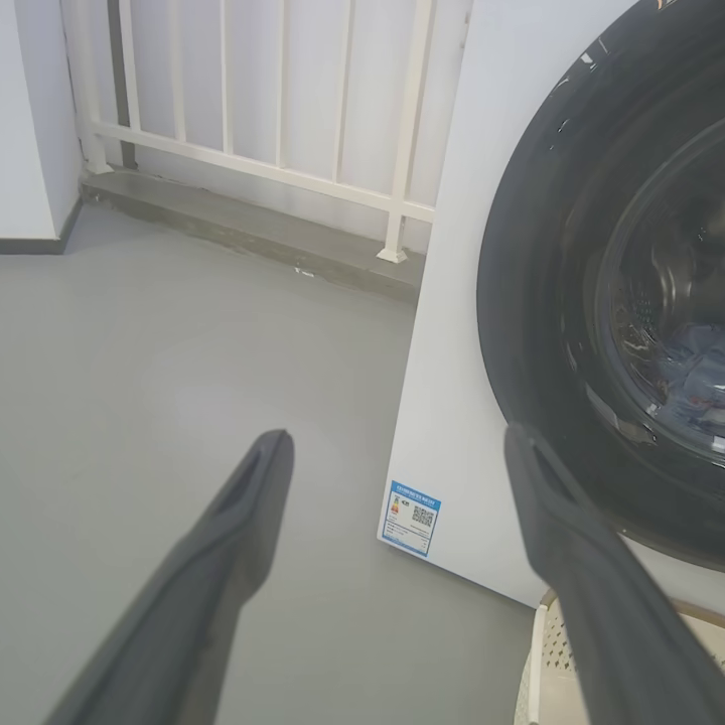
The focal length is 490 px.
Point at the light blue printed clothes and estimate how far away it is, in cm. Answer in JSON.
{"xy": [715, 378], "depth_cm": 47.4}
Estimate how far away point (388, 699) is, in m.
0.52
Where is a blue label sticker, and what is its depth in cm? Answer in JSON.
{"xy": [414, 516], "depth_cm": 61.4}
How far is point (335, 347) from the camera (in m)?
1.12
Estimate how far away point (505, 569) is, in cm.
59.8
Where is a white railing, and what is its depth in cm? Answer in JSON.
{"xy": [280, 101], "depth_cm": 125.6}
